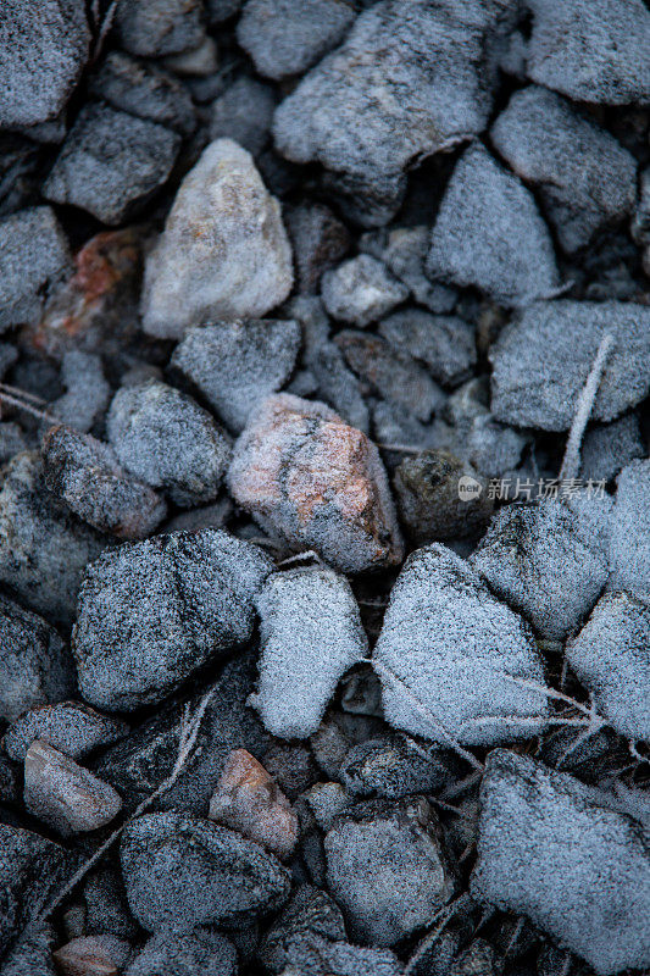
1. How far is the dark gray rock @ (162, 614) from me, looking through this camera, in cm? Tell me briefly.
Measured from the camera, the dark gray rock @ (162, 614) is 30.1 cm away.
2. How far is the frost-covered rock @ (457, 656) from me, looking through this camera, in cm? Tell me briefly.
Measured from the camera, the frost-covered rock @ (457, 656) is 29.7 cm away.
3. How far is the rock @ (217, 249) from me, looking through this camera, in cm? Tell me briefly.
Measured from the camera, the rock @ (217, 249) is 33.2 cm away.
4. How far is the reddish-orange rock @ (316, 484) from me, looking through this camera, in cm? Tell me briefly.
Measured from the camera, the reddish-orange rock @ (316, 484) is 31.1 cm away.
